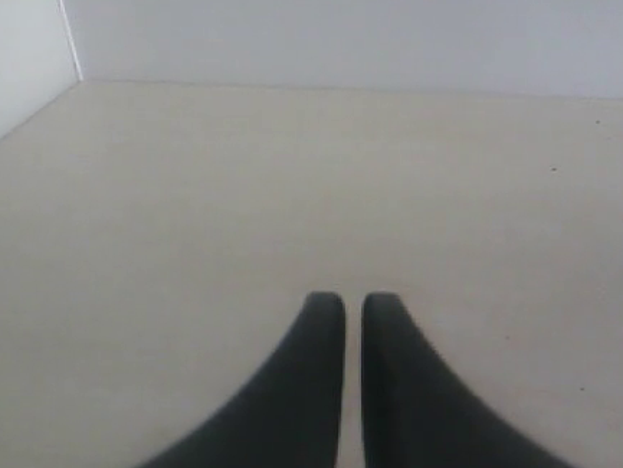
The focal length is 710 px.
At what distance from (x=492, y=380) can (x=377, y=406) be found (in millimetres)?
309

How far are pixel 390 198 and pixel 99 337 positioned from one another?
0.23 m

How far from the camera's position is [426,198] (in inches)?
20.74

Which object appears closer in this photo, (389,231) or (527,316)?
(527,316)

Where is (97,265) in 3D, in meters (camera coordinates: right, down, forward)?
(-0.141, 0.020, 0.485)

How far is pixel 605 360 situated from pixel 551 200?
0.17 m

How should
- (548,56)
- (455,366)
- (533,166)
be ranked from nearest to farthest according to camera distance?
(455,366), (533,166), (548,56)

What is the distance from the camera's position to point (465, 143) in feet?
1.96

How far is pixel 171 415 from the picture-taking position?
372 millimetres

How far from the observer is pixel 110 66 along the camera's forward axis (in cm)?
76.2

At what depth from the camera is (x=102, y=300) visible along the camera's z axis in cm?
45.4

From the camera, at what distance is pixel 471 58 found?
0.66 m

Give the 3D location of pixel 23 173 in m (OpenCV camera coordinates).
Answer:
(-0.235, -0.051, 0.601)

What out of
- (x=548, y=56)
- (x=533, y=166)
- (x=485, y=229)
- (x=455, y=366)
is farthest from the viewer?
(x=548, y=56)

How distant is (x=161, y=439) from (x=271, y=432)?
0.30 meters

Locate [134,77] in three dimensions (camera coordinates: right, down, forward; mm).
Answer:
(-188, -168, 762)

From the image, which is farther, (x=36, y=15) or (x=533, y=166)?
(x=36, y=15)

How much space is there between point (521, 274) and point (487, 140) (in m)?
0.19

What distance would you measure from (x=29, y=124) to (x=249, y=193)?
0.861 feet

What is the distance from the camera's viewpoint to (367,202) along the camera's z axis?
20.83 inches

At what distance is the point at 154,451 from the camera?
0.35m

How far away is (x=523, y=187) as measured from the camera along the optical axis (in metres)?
0.53

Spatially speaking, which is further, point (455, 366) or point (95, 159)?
point (95, 159)
